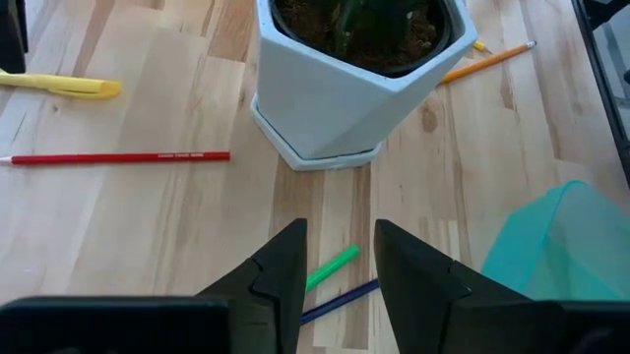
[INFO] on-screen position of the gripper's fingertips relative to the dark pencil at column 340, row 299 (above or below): above
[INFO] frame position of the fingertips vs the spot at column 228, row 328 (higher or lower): higher
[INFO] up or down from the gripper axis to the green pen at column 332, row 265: down
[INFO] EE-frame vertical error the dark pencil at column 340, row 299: 12 centimetres down
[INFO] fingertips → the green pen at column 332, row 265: 16 centimetres
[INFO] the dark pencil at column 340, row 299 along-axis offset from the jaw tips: 11 centimetres
